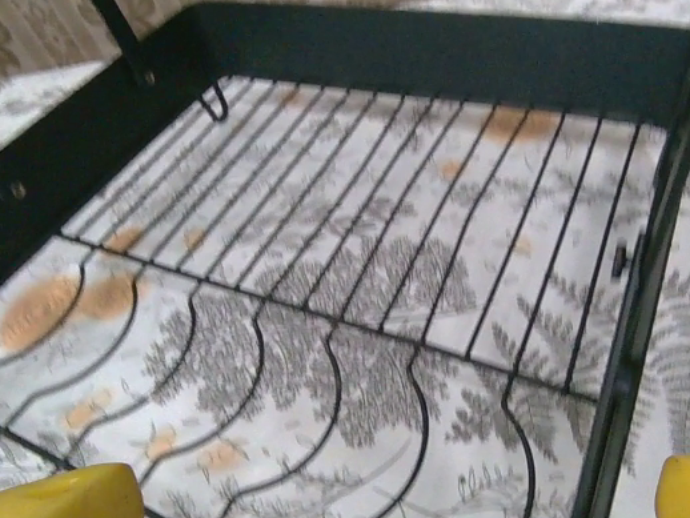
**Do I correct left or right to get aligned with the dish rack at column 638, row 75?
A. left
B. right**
B

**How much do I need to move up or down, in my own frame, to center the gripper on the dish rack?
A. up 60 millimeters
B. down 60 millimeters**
A

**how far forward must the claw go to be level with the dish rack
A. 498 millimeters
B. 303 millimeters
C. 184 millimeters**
C

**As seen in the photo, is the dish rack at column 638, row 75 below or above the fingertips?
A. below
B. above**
B

